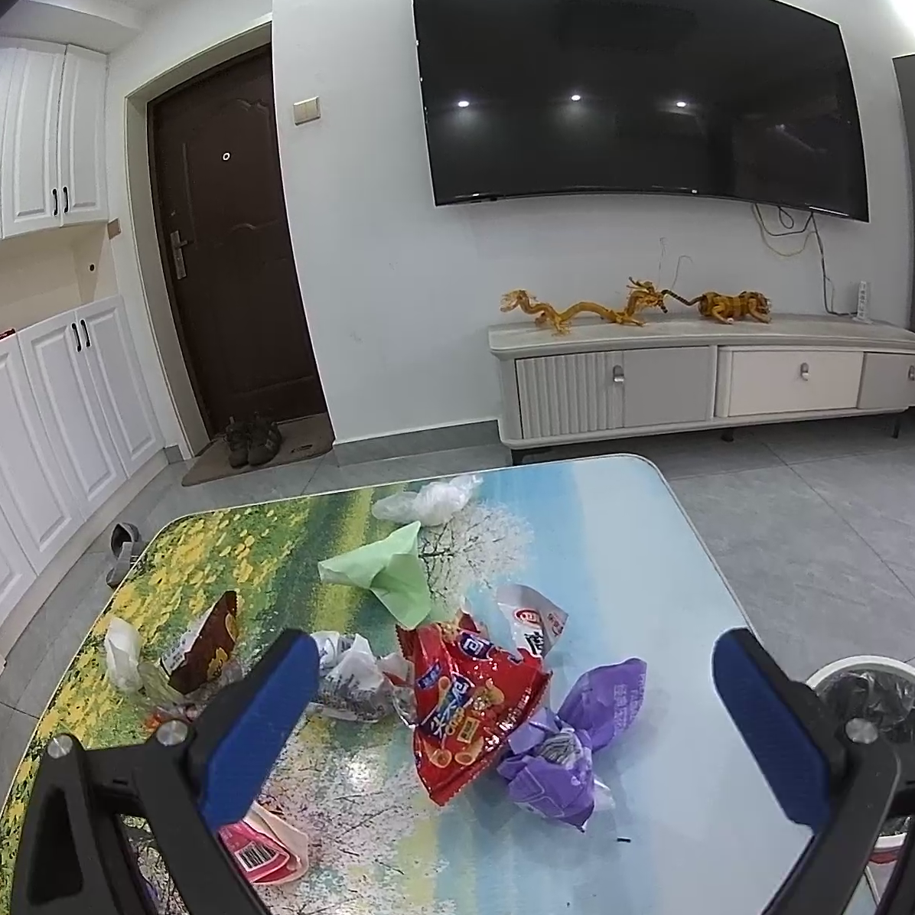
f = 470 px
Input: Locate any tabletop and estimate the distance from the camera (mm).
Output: column 677, row 591, 311 millimeters
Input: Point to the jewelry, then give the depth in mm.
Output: no jewelry visible
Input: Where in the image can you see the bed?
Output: bed not visible
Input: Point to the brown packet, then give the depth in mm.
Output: column 205, row 645, 262 millimeters
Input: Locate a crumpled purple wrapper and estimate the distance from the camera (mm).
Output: column 577, row 737, 193 millimeters
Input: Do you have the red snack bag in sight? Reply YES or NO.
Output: YES
